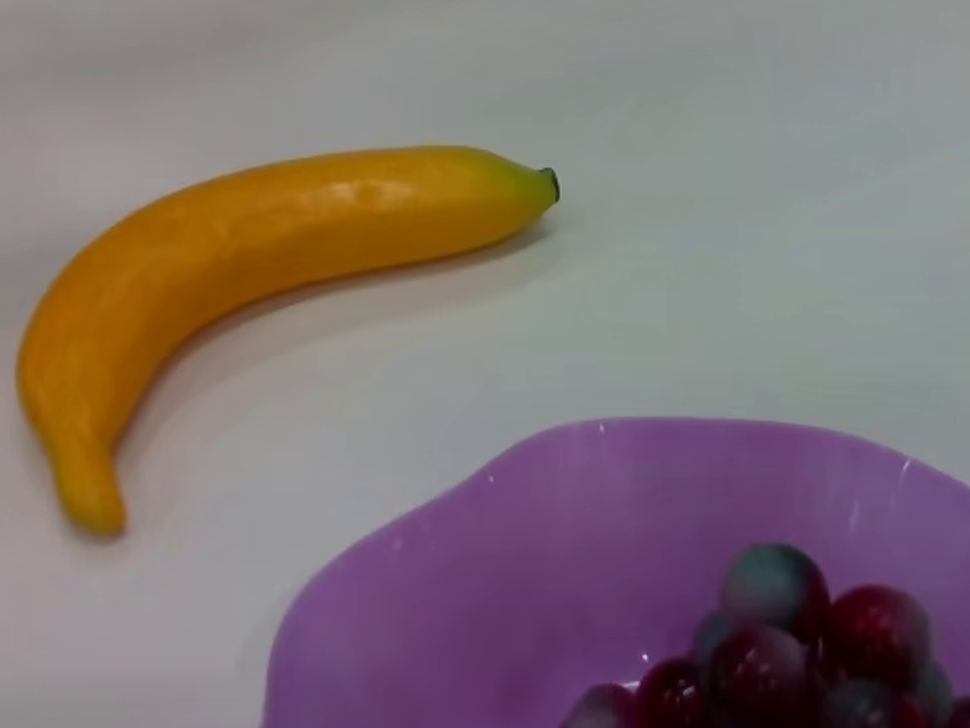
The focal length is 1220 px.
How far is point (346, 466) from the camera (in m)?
0.362
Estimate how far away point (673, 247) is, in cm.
44.7
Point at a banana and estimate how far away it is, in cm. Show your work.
Pixel: (233, 241)
Opposite edges: (39, 437), (423, 148)
Span in pixels = √((423 − 39)² + (437 − 148)²) = 481 px
True span ≈ 15.3 cm
Distance from the camera = focal length × true span ÷ span in pixels = 1220 × 15.3 ÷ 481 = 38.8 cm
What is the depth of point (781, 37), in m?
0.562
